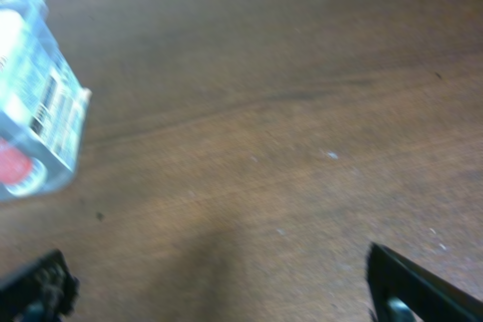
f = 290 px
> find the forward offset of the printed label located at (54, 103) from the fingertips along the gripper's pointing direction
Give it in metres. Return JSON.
{"estimate_m": 0.148}
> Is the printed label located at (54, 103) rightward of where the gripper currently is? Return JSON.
{"estimate": false}
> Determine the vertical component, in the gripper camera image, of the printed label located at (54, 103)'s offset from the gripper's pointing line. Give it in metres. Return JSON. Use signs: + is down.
{"down_m": -0.018}
